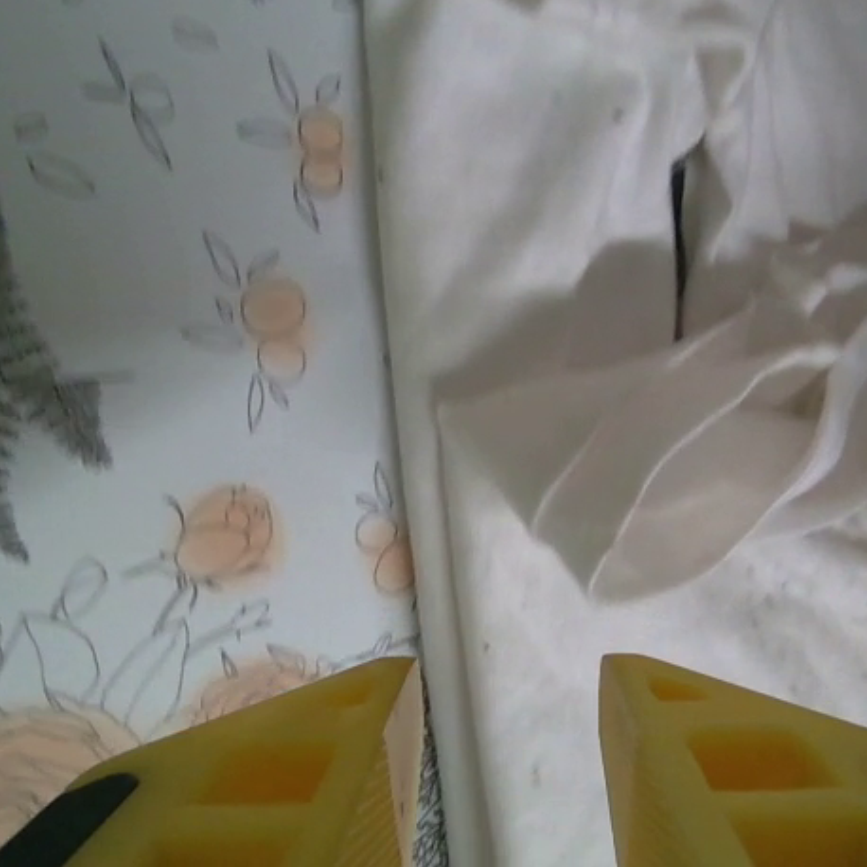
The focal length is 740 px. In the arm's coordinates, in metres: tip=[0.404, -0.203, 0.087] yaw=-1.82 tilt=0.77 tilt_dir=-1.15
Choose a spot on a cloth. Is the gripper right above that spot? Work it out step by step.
Cloth: at (540, 93)
Where the gripper would land: (303, 588)
Error right in the picture ≈ 0.057 m
Error up in the picture ≈ 0.110 m
Picture right, in the arm's axes = (cos(yaw), sin(yaw)) = (cos(-1.82), sin(-1.82)) = (-0.247, -0.969)
Picture up, in the arm's axes = (-sin(yaw), cos(yaw)) = (0.969, -0.247)
Move = error right * picture right + error up * picture up = 0.057 * (-0.247, -0.969) + 0.110 * (0.969, -0.247) = (0.093, -0.082) m
Goal = tip + move = (0.404, -0.203) + (0.093, -0.082) = (0.497, -0.285) m
Distance to move = sqrt(0.093^2 + (-0.082)^2) = 0.124 m
Lined up (within 0.02 m)? 0.124 >= 0.02, so no
